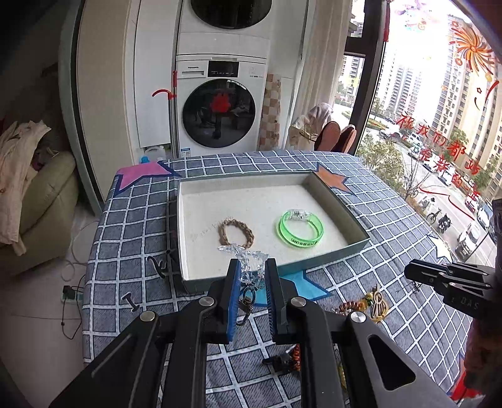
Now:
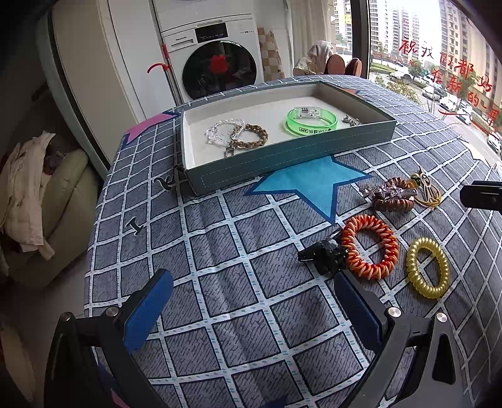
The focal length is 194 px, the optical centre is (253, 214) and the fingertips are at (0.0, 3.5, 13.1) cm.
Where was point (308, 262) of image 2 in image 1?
[269, 364]
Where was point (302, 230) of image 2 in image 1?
[268, 340]
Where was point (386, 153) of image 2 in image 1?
[351, 269]
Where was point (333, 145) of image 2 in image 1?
[308, 265]
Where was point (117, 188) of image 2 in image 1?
[110, 249]
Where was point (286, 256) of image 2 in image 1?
[254, 357]
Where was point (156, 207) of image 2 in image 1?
[151, 291]
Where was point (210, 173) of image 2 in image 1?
[203, 283]
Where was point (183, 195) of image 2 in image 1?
[176, 288]
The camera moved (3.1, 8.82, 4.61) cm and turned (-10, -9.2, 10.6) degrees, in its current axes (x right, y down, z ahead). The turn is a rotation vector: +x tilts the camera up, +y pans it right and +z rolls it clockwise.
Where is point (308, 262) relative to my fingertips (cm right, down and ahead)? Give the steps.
Match in image 1: (269, 364)
Lens distortion: too large to triangulate
Estimated depth: about 13.9 cm
Right of the camera: about 4.2 cm
Down from the camera: about 3.6 cm
Offset = (right, down, depth) - fingertips = (4.2, 3.6, 13.9) - (0.0, 3.5, 13.1) = (4.2, 0.1, 0.8) cm
Between the fingers? maybe
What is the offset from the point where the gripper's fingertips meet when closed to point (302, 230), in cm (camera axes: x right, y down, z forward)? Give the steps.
Match in image 1: (268, 340)
Lens distortion: too large to triangulate
Estimated depth: about 15.7 cm
Right of the camera = (x - centre x) * depth / focal length = (302 - 253) * 15.7 / 194 = 4.0 cm
Down from the camera = (y - centre y) * depth / focal length = (230 - 214) * 15.7 / 194 = 1.3 cm
Offset = (right, down, depth) - fingertips = (4.0, 1.3, 15.7) - (0.0, 3.5, 13.1) = (4.0, -2.2, 2.6) cm
Between the fingers? no
